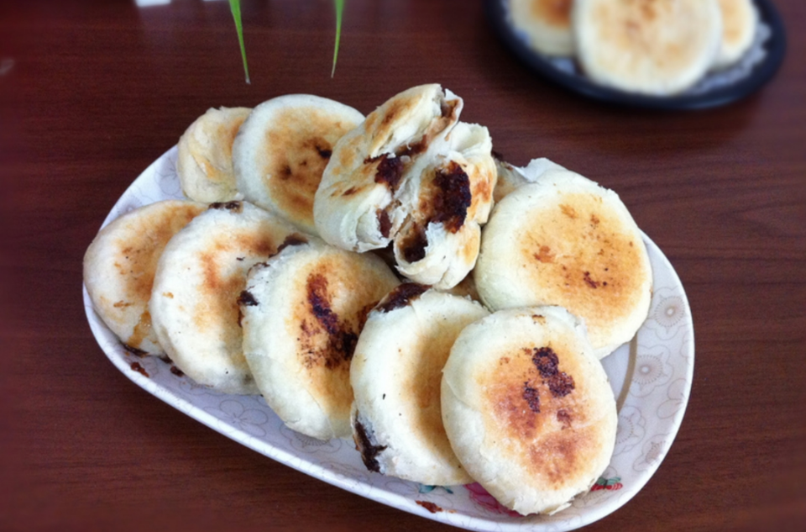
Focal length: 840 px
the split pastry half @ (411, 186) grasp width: 7.8 centimetres
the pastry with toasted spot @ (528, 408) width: 8.4 centimetres
